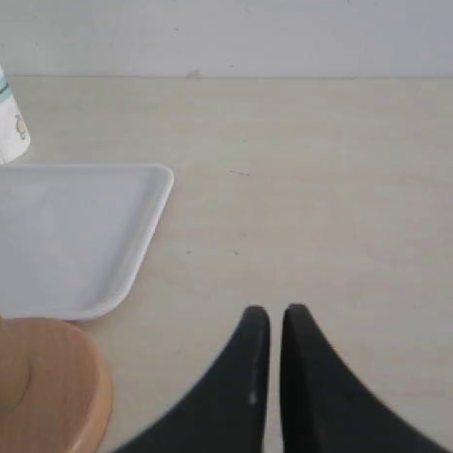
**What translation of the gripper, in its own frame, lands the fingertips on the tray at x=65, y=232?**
left: 0.179 m; down: 0.090 m; forward: 0.284 m

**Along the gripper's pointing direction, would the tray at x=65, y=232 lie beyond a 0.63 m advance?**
no

